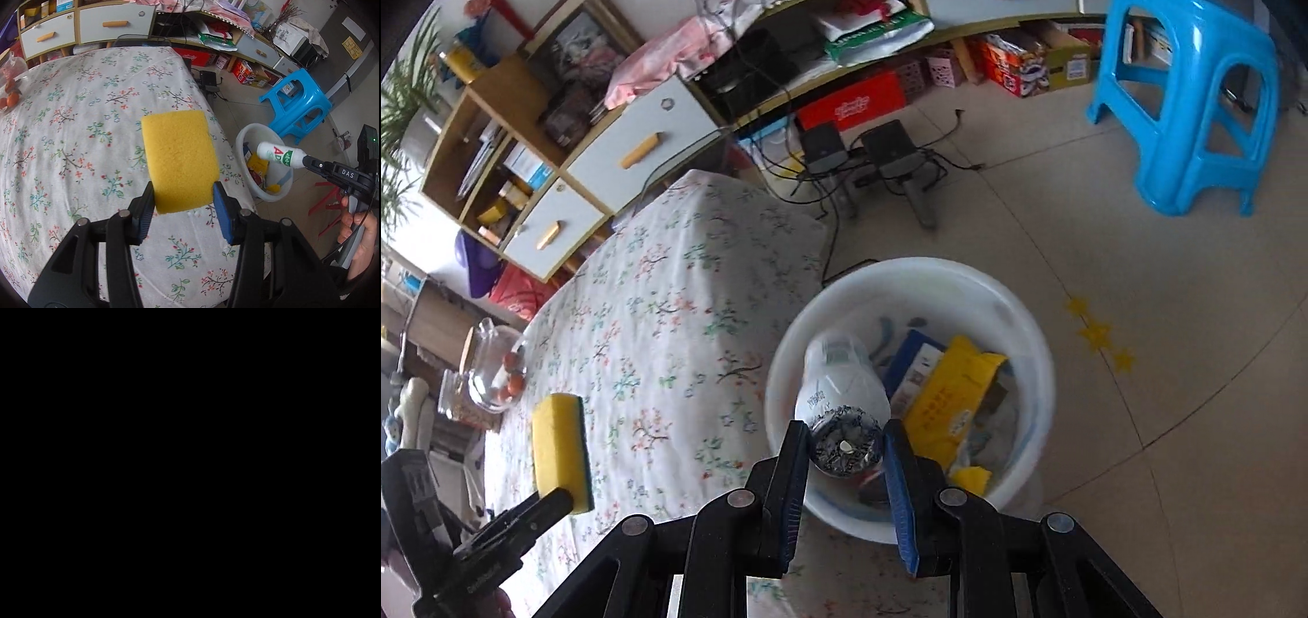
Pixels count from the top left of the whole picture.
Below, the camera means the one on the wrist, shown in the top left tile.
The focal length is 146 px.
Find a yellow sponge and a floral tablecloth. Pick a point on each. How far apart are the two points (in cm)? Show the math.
Yellow sponge: pixel (179, 158), depth ≈ 11.3 cm
Floral tablecloth: pixel (71, 142), depth ≈ 17.2 cm
Offset in the image plane ≈ 16.8 cm
Depth offset = 17.2 − 11.3 = 5.9 cm
Total distance = √(offset in the image plane² + depth offset²) = √(16.8² + 5.9²) = 17.8 cm
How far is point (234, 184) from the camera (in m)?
0.221
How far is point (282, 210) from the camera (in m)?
0.620
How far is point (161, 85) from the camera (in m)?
0.271
